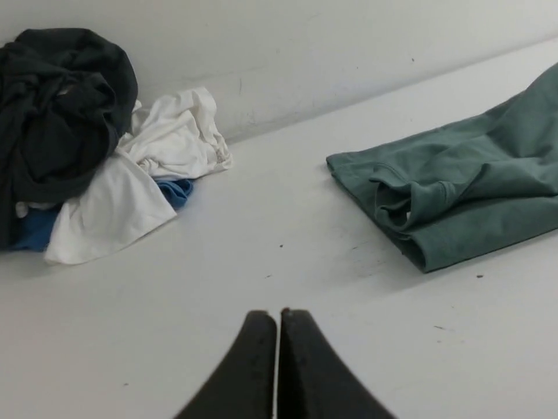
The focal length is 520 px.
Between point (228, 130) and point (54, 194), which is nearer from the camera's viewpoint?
point (54, 194)

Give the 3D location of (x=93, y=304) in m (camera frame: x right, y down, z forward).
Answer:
(-0.168, 0.087, 0.474)

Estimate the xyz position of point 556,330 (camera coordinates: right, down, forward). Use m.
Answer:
(0.171, 0.074, 0.328)

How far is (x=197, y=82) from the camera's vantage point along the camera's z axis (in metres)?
0.747

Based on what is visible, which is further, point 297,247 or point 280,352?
point 297,247

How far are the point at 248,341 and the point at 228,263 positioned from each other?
0.389 meters

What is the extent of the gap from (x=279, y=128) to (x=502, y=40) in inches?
14.86

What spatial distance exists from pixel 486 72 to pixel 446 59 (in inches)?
2.67

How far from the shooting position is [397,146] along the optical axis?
61.0 centimetres

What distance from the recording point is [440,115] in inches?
26.80

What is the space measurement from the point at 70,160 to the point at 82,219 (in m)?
0.067

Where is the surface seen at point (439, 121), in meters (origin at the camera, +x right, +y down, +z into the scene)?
(0.200, -0.109, 0.661)

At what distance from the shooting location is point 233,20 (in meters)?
0.721

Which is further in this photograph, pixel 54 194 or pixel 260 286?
pixel 54 194

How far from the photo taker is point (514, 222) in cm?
39.8

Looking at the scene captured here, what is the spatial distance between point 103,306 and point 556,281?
1.197 ft

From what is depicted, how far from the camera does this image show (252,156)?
709mm

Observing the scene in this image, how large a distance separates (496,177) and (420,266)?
0.089 m

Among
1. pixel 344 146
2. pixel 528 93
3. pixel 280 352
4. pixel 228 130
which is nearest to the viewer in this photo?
pixel 280 352

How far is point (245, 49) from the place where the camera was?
74.3 cm

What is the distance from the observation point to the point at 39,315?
1.576 ft

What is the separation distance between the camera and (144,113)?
0.645m

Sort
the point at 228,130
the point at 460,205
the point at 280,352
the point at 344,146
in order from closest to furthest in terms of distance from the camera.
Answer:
the point at 280,352 < the point at 460,205 < the point at 344,146 < the point at 228,130
